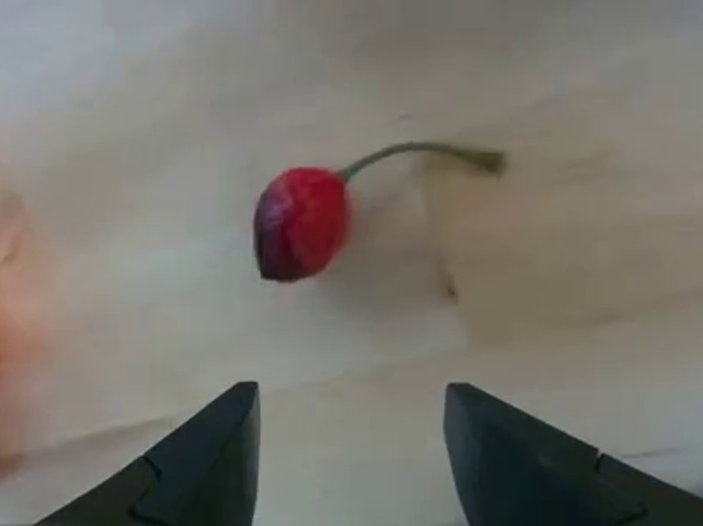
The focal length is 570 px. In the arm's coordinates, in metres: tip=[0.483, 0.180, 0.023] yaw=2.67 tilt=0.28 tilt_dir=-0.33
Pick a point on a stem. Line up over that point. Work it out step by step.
Stem: at (486, 158)
Spot straight below the gripper: (388, 352)
Error right in the picture ≈ 0.017 m
Error up in the picture ≈ 0.044 m
Picture right, in the arm's axes = (cos(yaw), sin(yaw)) = (cos(2.67), sin(2.67)) = (-0.891, 0.454)
Picture up, in the arm's axes = (-sin(yaw), cos(yaw)) = (-0.454, -0.891)
Move = error right × picture right + error up × picture up = 0.017 × (-0.891, 0.454) + 0.044 × (-0.454, -0.891) = (-0.035, -0.031) m
Target = tip + move = (0.483, 0.180) + (-0.035, -0.031) = (0.448, 0.149) m
Distance to move = √((-0.035)² + (-0.031)²) = 0.047 m
Lined up already (within 0.02 m)? 0.047 ≥ 0.02, so no
